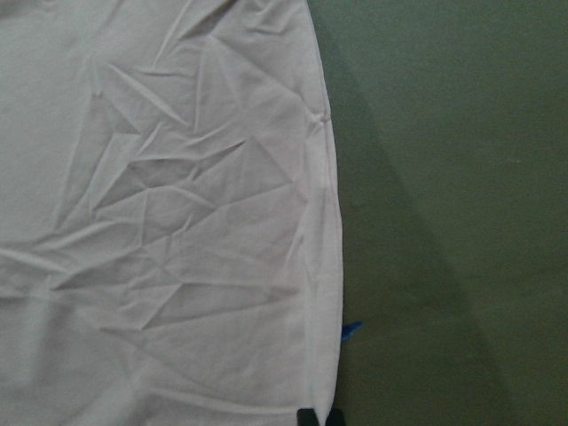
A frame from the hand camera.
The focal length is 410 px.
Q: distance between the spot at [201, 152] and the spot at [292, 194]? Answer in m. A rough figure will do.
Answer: Roughly 0.05 meters
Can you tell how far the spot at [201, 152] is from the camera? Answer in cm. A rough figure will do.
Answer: Roughly 21 centimeters
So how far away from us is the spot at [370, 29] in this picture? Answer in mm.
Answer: Roughly 195 millimeters
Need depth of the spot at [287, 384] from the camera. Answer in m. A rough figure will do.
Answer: Roughly 0.20 meters
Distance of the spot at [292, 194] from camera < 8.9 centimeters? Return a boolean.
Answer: False
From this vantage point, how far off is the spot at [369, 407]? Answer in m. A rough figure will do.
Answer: Roughly 0.19 meters
